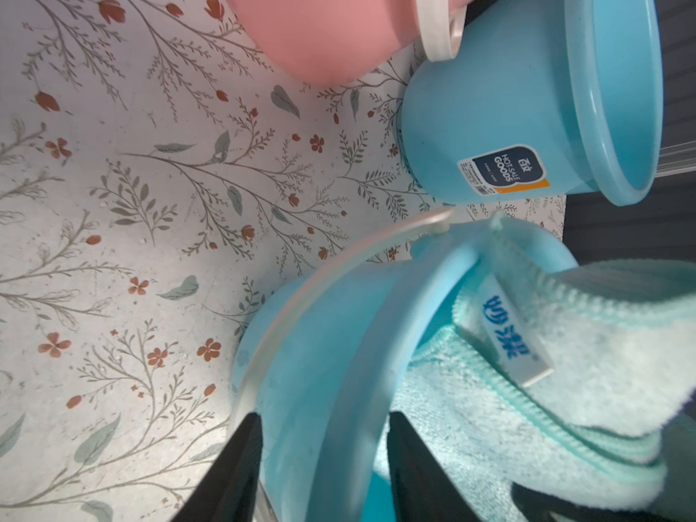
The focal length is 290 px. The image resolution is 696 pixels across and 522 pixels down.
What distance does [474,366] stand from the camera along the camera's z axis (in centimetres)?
11.2

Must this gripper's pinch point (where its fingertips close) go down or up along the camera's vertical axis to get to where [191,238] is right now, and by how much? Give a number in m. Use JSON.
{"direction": "up", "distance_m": 0.066}

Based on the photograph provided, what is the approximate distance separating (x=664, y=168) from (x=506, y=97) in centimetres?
61.0

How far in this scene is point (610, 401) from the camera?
0.101 metres

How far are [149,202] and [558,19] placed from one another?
30.4 cm

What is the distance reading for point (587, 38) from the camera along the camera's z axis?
193 mm

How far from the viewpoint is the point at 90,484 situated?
0.573ft

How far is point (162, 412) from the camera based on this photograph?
200 millimetres

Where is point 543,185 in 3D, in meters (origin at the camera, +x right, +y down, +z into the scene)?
(0.174, -0.064, 0.280)

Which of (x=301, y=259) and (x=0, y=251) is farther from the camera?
(x=301, y=259)

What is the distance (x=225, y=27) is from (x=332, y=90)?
108 mm

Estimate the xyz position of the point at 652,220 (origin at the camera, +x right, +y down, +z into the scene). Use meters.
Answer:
(0.581, -0.073, 0.616)

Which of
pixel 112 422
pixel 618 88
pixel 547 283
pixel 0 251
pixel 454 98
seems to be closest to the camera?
pixel 547 283

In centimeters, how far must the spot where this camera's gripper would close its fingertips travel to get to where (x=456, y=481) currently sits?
9.1

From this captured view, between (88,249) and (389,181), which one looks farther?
(389,181)

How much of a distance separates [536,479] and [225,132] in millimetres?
272

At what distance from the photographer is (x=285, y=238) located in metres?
0.262

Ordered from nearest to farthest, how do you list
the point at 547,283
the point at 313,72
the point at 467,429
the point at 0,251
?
the point at 547,283
the point at 467,429
the point at 0,251
the point at 313,72

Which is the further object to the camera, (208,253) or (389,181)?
(389,181)

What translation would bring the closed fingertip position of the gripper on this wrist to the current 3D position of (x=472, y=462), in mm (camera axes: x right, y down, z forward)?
(63, 33, 40)

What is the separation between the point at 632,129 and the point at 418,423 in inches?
14.33

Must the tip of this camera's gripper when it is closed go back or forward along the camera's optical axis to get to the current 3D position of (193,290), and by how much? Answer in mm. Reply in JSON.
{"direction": "forward", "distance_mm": 119}

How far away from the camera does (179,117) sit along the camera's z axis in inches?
8.26

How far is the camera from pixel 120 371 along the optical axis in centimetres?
18.5

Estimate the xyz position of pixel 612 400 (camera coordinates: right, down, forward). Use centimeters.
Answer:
(8.4, 4.2, 10.1)

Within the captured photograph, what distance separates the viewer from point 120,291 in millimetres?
186

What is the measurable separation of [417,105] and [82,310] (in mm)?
338
